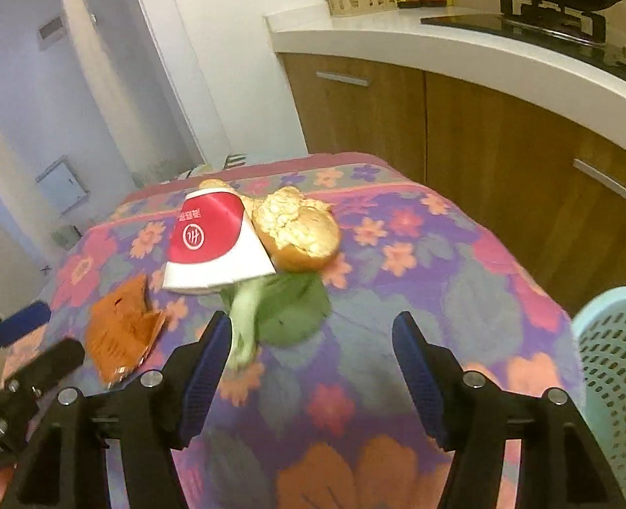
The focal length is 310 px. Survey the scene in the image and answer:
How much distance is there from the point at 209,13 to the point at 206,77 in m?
0.15

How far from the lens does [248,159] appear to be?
1.226 ft

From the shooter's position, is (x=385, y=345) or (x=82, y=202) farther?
(x=82, y=202)

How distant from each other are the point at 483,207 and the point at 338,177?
0.841ft

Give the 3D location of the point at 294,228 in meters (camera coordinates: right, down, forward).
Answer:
(-0.013, -0.018, 0.216)

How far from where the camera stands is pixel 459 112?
1.125 feet

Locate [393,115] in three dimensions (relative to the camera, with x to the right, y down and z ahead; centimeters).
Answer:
(13.2, -22.6, 45.3)

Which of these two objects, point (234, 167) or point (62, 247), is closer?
point (234, 167)

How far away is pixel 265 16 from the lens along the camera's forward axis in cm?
52.2

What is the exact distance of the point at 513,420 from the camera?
0.06 meters

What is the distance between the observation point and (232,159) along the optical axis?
0.38m

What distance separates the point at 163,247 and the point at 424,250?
25.4 cm

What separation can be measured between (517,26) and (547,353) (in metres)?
0.49

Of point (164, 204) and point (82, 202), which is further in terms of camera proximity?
point (82, 202)

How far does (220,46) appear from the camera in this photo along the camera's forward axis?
51.7cm

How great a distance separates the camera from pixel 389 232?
235 millimetres

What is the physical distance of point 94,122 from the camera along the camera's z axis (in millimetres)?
1431
